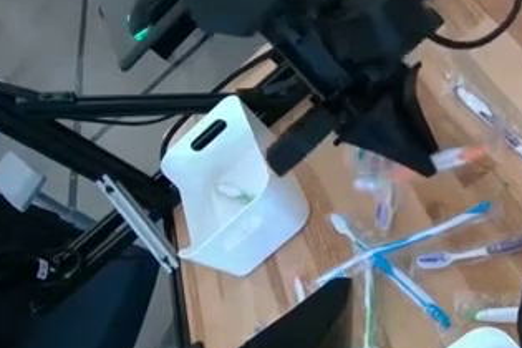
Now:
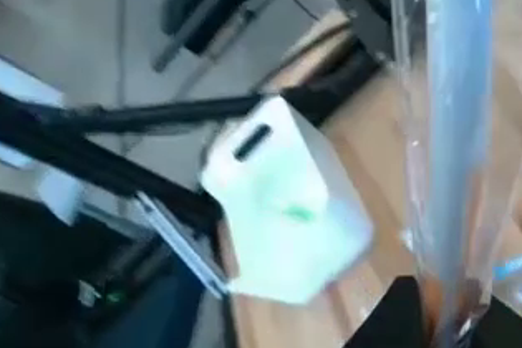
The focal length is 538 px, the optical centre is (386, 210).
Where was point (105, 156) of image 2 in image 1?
[74, 139]
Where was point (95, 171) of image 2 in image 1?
[63, 152]
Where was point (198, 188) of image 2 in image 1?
[157, 173]
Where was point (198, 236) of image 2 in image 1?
[154, 217]
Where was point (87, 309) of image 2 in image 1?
[40, 281]
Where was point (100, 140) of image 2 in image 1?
[70, 125]
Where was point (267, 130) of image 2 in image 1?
[222, 124]
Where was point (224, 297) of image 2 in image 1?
[175, 271]
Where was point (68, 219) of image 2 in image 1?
[21, 206]
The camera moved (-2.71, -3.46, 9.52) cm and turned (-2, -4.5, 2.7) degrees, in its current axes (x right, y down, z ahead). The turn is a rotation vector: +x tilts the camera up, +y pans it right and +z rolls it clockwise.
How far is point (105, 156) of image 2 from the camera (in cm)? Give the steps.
Same point in image 1: (74, 139)
Lens distortion: small
With the camera's turn undone = (74, 139) rotated by (2, 4.5, -2.7) degrees = (124, 136)
Parallax in y = 136 - 156 = -20 px
Pixels from centre = 136 - 210 = -74 px
Depth = (focal length * move down - pixels from centre * move ahead) / parallax = (538 * (-3.46) - (-74) * 9.52) / (-20) = (-1861.48 - (-704.48)) / (-20) = -1157 / (-20) = 57.9 cm
